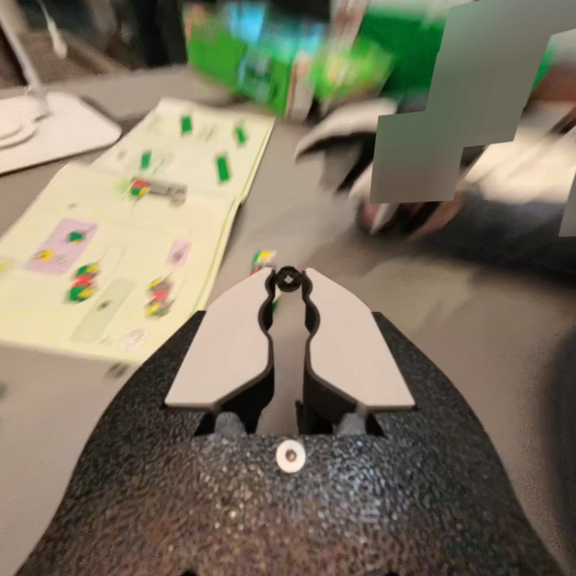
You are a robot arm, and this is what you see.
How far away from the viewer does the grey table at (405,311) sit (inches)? 8.9 in
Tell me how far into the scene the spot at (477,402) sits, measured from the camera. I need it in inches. 7.3 in
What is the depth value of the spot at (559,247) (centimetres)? 24.4 cm
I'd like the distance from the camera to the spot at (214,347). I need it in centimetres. 7.9 cm
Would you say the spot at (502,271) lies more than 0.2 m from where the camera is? yes
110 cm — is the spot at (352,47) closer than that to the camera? yes
